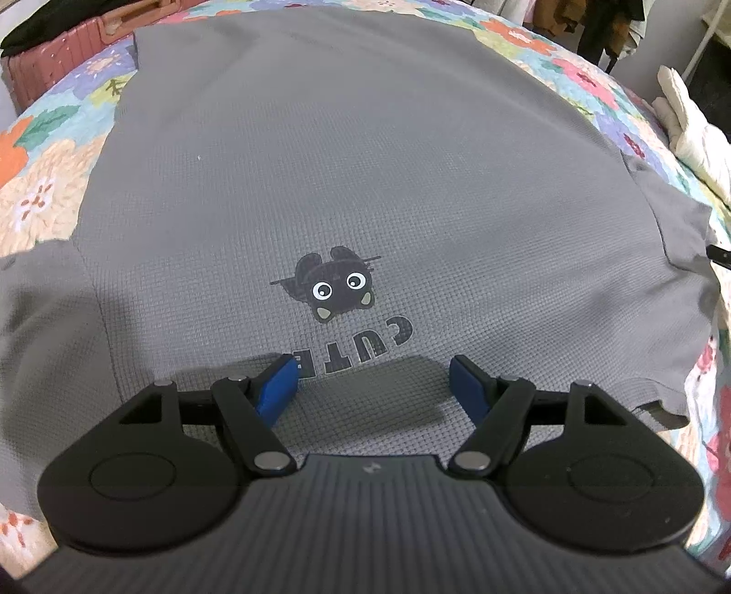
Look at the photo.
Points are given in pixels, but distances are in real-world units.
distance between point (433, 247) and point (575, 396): 13.5 centimeters
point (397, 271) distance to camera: 19.1 centimeters
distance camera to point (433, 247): 20.4 centimeters
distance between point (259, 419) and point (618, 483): 8.3 centimeters
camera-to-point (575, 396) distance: 8.3 centimeters
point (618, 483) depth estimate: 4.6 centimeters
